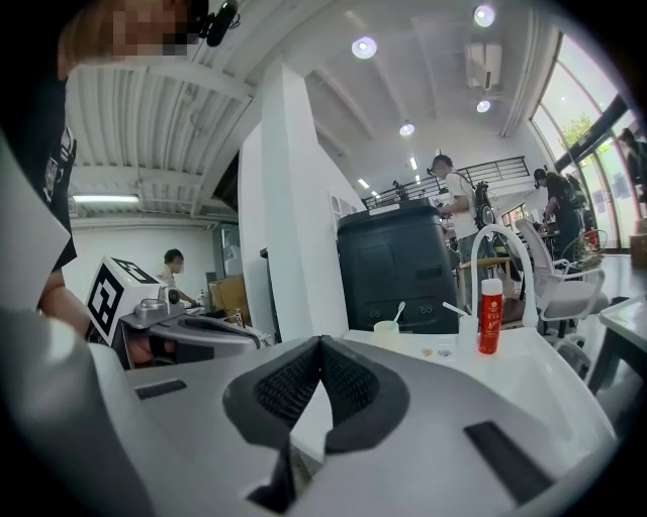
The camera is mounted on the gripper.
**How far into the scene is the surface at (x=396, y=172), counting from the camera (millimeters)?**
The camera is separated from the surface at (x=396, y=172) by 4926mm.

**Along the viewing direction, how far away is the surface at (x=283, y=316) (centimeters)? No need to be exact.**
The z-distance from the camera to the surface at (x=283, y=316) is 60cm.

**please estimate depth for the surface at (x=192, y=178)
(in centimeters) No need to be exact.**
The surface at (x=192, y=178) appears at a camera distance of 178cm.

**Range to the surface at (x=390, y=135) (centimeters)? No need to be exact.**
Relative to the camera, the surface at (x=390, y=135) sits at a depth of 381cm.

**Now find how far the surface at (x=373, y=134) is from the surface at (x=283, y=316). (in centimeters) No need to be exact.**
The actual distance between the surface at (x=283, y=316) and the surface at (x=373, y=134) is close to 551cm.

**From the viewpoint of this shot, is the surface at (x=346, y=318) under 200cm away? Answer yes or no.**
Yes.

